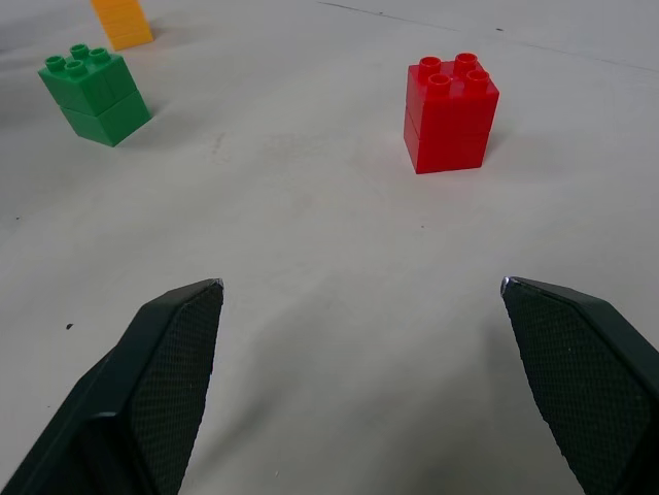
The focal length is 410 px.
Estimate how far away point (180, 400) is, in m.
0.072
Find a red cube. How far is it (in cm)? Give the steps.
Pixel: (449, 112)
Edges: (451, 60), (451, 170)
Apparent size = 170 - 60 = 110 px
True size ≈ 4.6 cm
Depth = focal length × true size / apparent size = 410 × 4.6 / 110 = 17.1 cm
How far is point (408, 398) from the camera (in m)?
0.112
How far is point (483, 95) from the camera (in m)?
0.154
